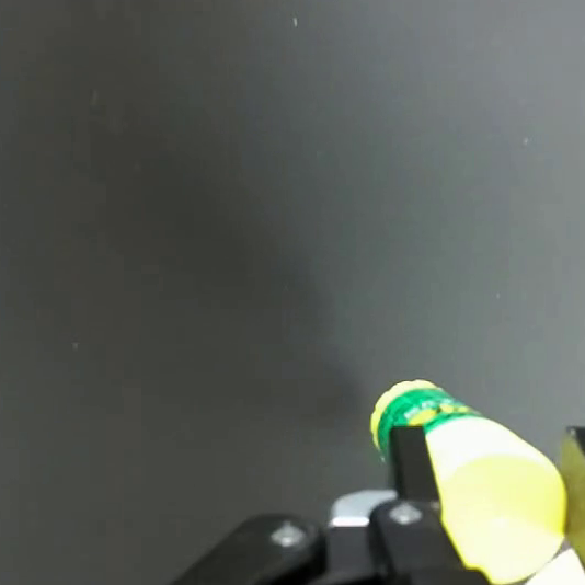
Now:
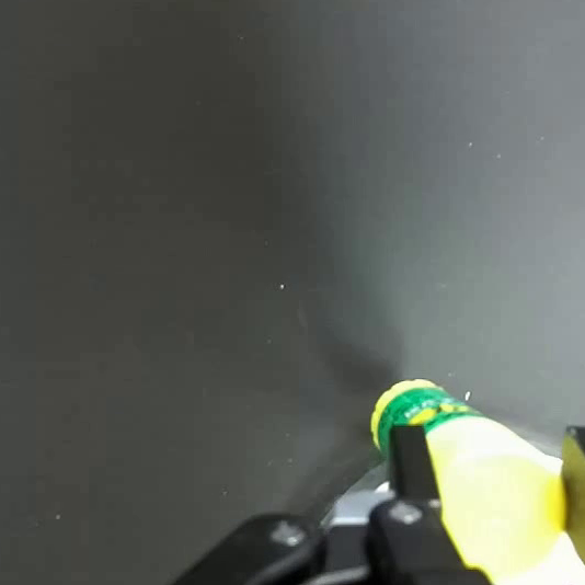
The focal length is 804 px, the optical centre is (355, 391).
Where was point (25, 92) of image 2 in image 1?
[136, 388]
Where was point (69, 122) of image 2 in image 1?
[176, 397]
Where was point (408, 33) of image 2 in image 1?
[415, 229]
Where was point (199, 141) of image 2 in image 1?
[279, 374]
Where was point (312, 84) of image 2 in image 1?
[352, 298]
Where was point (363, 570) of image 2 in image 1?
on the gripper
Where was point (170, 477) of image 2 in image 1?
out of view
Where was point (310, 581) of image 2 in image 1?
on the gripper
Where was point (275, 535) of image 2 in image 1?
on the gripper
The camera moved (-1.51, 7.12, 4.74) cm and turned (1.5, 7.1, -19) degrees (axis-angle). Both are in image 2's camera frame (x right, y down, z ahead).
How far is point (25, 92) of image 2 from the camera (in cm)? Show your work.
Match in image 1: (136, 388)
Lens distortion: small
Without the rotation = (136, 388) rotated by (-1.5, -7.1, 19) degrees = (37, 318)
Shift in y = 318 - 92 = 226 px
Pixels from centre = 318 - 391 = -73 px
Depth = (focal length * move down - pixels from centre * move ahead) / shift = (804 * 7.12 - (-73) * 4.74) / 226 = (5724.48 - (-346.02)) / 226 = 6070.5 / 226 = 26.9 cm
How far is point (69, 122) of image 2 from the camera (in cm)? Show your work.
Match in image 1: (176, 397)
Lens distortion: small
Without the rotation = (176, 397) rotated by (-1.5, -7.1, 19) degrees = (75, 341)
Shift in y = 341 - 122 = 219 px
Pixels from centre = 341 - 391 = -50 px
Depth = (focal length * move down - pixels from centre * move ahead) / shift = (804 * 7.12 - (-50) * 4.74) / 219 = (5724.48 - (-237)) / 219 = 5961.48 / 219 = 27.2 cm
